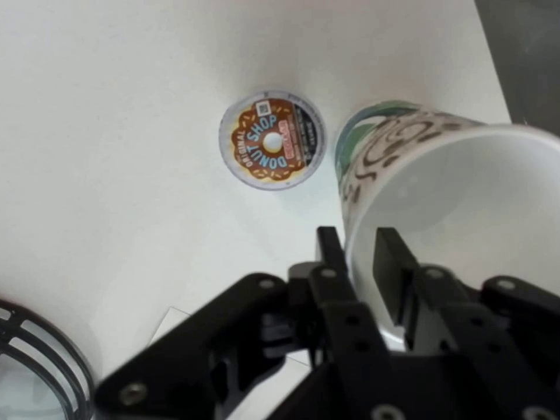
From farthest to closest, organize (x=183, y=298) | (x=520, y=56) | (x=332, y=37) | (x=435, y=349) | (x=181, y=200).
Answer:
(x=520, y=56) → (x=183, y=298) → (x=181, y=200) → (x=332, y=37) → (x=435, y=349)

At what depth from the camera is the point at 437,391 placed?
0.279 ft

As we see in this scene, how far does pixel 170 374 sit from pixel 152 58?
0.621 feet

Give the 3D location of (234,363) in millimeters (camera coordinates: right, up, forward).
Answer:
(-11, -37, 103)

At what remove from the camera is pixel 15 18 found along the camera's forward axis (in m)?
0.221

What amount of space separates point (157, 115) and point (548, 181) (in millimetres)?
192

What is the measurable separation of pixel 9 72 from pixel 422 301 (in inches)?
9.44

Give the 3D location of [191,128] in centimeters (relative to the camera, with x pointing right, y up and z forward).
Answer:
(-5.1, 4.7, 24.5)

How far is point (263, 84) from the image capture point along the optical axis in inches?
9.26

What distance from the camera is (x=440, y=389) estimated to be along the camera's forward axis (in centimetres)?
8.5

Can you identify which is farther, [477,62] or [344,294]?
[477,62]

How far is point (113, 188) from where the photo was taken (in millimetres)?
260

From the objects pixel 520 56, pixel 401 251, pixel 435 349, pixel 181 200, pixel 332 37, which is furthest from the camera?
pixel 520 56

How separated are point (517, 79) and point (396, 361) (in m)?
0.389

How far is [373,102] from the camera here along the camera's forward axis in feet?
0.785

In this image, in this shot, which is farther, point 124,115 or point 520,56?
point 520,56

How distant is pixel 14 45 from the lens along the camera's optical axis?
8.92 inches

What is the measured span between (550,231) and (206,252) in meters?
0.193

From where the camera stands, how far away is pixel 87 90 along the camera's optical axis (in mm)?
236

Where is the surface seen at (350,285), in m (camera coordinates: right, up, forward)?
(0.020, -0.022, 0.122)

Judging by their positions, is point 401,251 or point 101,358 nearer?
point 401,251

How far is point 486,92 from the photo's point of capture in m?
0.237

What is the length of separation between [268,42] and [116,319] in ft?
0.698
